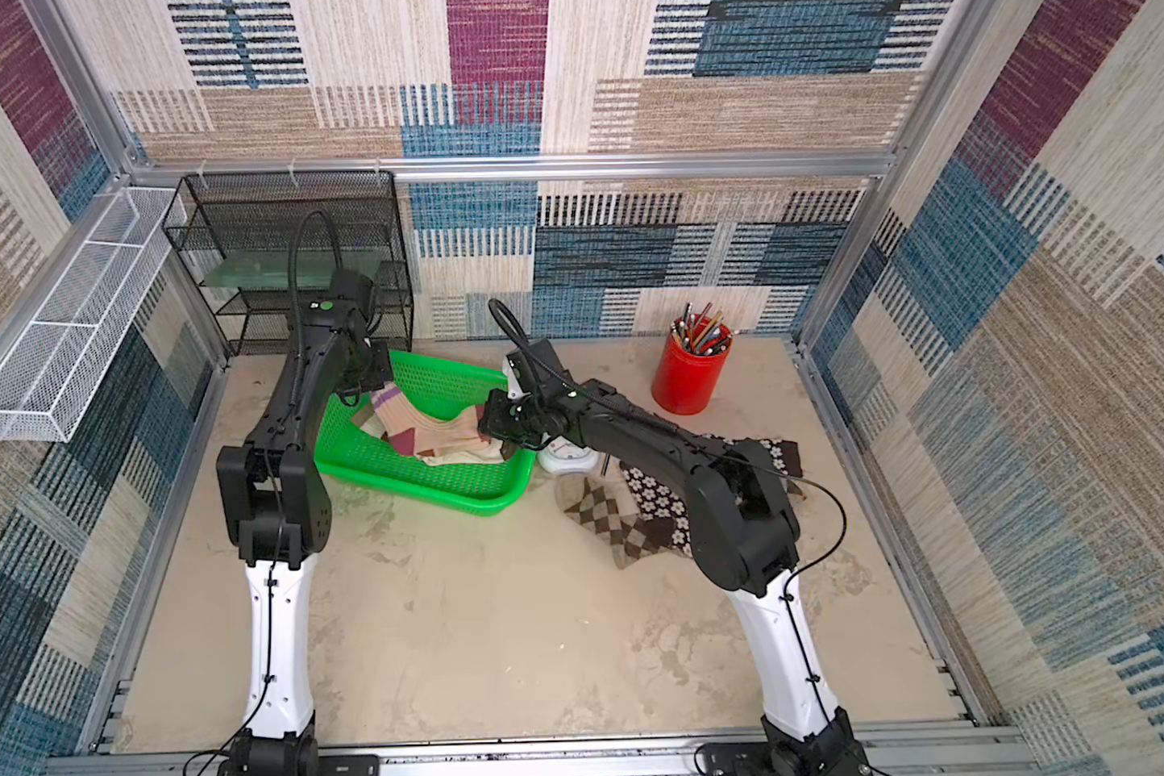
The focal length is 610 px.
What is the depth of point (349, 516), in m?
1.00
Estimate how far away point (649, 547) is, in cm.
94.2
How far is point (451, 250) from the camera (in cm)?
110.3
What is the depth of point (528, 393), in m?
0.83
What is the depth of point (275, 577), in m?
0.63
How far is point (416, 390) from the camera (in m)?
1.11
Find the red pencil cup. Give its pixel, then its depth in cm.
(688, 365), 101.0 cm
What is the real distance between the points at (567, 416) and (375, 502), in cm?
40.9
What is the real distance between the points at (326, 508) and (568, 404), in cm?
30.7
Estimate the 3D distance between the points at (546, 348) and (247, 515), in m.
0.43
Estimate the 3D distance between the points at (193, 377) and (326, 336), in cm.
60.0
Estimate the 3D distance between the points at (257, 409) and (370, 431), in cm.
24.0
